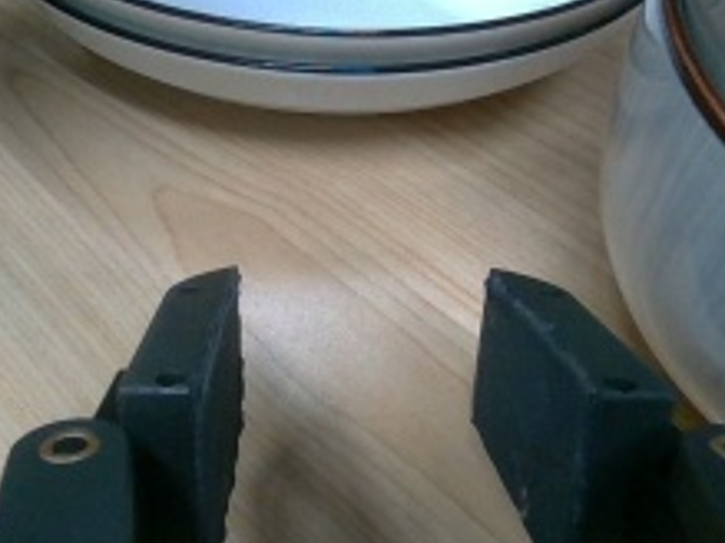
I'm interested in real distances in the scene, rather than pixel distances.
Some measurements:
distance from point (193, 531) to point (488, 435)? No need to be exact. approximately 58 millimeters
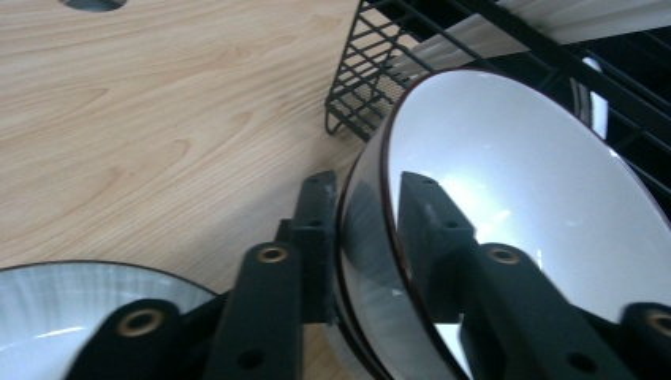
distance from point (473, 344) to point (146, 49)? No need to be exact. approximately 283 millimeters
